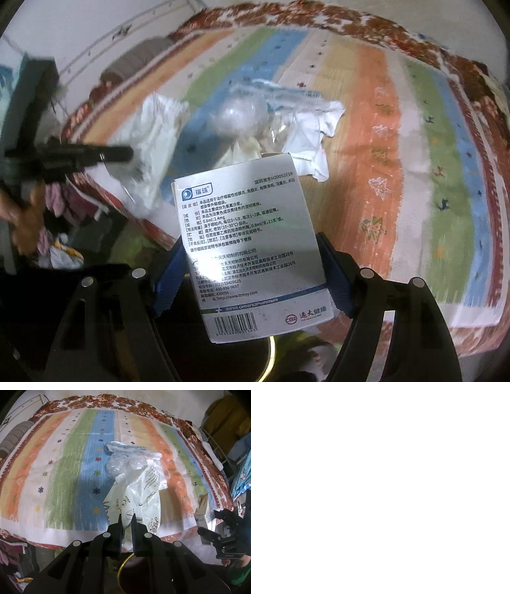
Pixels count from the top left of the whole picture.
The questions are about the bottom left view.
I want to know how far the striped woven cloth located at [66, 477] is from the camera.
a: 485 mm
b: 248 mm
b
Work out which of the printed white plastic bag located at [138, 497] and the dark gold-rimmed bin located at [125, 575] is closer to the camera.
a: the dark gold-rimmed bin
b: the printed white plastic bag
b
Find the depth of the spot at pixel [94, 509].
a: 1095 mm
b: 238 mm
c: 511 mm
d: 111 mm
b
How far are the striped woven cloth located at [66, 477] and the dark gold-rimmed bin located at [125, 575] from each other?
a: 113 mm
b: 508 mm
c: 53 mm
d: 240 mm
b
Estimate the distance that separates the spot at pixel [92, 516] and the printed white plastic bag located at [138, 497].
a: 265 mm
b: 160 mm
b
